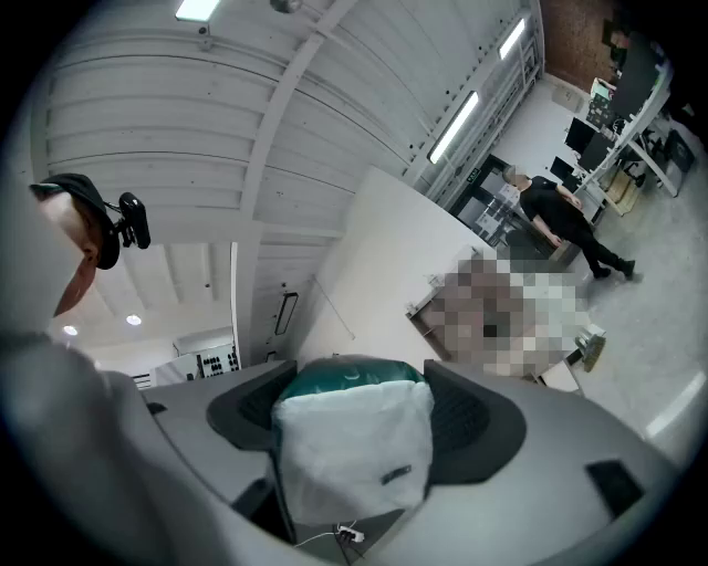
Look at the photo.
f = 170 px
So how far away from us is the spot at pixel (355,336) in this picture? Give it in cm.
around 227.6 cm
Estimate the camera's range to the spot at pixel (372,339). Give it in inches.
around 81.2 in
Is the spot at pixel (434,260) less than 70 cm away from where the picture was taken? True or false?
false
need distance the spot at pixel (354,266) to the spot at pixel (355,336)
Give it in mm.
around 970 mm
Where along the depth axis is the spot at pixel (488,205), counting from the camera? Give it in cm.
around 291.7 cm
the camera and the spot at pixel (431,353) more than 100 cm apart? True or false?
true
